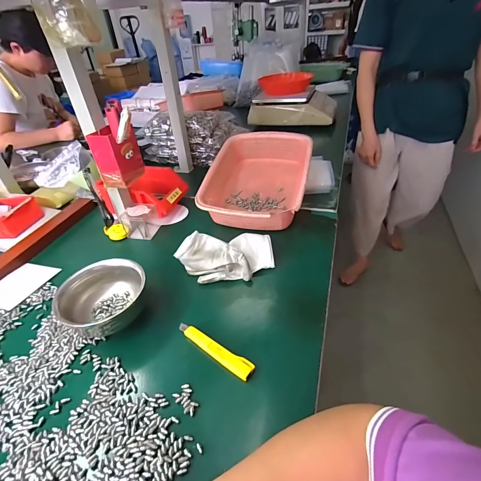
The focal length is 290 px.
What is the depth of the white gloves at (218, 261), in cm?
51.2
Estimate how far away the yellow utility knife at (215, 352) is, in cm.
39.6
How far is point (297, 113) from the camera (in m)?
1.140
